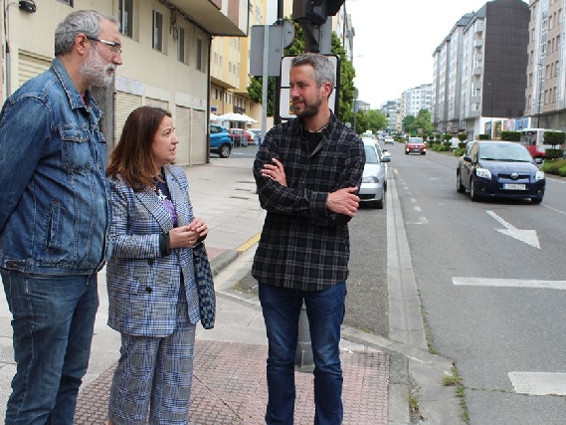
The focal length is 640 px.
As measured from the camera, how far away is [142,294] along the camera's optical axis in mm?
2840

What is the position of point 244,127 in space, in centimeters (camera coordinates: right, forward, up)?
(-439, 7288, 958)

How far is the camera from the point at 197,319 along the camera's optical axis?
3.00m

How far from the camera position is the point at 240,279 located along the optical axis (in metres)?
7.46

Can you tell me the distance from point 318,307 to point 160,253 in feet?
2.70

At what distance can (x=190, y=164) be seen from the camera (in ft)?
87.1

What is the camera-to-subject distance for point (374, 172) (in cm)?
1494

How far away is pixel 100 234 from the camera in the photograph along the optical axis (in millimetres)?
2545

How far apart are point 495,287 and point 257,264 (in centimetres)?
499

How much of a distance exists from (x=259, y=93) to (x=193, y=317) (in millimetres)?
53296

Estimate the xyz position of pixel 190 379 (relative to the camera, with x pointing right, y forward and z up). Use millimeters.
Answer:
(-438, 3047, -791)

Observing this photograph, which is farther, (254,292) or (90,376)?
(254,292)

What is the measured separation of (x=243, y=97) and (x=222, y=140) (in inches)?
1450

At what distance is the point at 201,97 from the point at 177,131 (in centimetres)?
350

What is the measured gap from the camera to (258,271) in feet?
10.3

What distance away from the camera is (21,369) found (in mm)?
2563

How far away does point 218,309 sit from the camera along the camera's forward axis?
19.6 feet

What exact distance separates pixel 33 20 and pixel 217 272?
326 inches

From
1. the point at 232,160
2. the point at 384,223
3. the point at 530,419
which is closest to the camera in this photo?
the point at 530,419

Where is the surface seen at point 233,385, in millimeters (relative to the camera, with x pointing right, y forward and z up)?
(-319, 4122, -1109)

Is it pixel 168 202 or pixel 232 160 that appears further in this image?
pixel 232 160

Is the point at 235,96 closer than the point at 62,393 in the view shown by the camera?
No

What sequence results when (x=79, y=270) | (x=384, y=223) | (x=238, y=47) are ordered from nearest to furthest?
1. (x=79, y=270)
2. (x=384, y=223)
3. (x=238, y=47)
